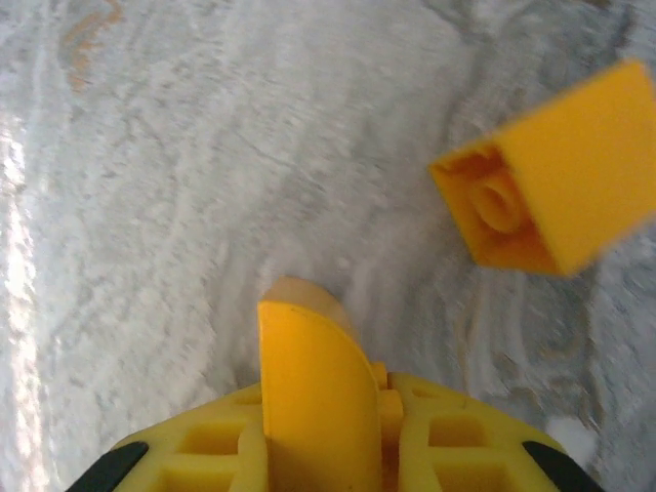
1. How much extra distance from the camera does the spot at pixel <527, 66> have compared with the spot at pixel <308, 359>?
1.9 in
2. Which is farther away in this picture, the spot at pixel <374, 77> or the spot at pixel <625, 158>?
The spot at pixel <374, 77>
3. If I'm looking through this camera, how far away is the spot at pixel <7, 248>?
3.4 in
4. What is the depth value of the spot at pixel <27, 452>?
3.5 in
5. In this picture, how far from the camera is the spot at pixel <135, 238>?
3.6 in
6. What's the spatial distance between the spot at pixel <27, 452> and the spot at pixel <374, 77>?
4.7 in
